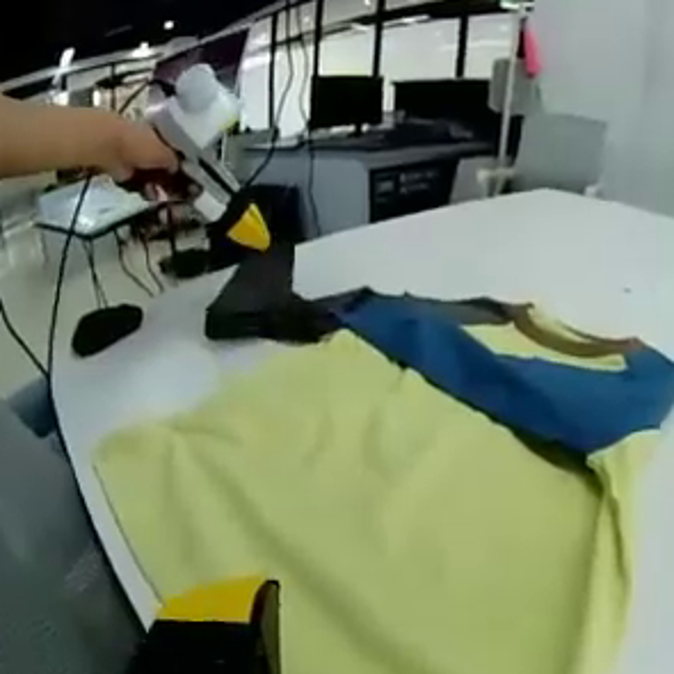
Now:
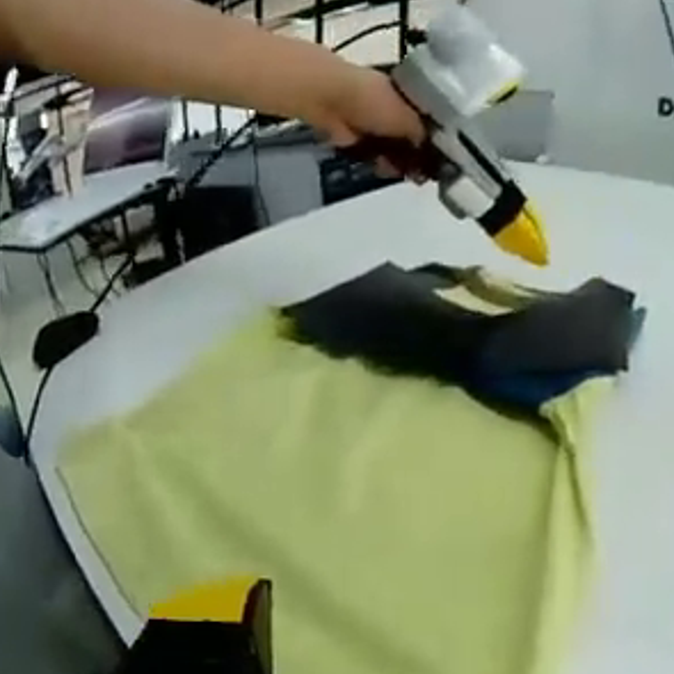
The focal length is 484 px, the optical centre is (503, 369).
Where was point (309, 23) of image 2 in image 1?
[368, 30]
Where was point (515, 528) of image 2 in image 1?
[556, 571]
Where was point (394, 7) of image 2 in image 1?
[454, 23]
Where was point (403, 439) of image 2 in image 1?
[450, 472]
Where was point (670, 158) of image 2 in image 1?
out of view
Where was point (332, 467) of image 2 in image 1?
[379, 493]
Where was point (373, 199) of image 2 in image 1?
[424, 219]
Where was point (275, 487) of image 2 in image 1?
[320, 508]
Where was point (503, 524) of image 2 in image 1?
[545, 566]
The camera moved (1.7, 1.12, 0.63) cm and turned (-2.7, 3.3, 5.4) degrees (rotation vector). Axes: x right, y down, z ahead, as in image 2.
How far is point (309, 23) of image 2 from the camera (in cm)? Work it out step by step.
In image 1: (368, 30)
Lens distortion: too large to triangulate
Depth ≈ 343.8 cm
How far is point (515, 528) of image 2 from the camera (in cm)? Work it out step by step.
In image 1: (556, 571)
Lens distortion: too large to triangulate
Depth ≈ 23.4 cm
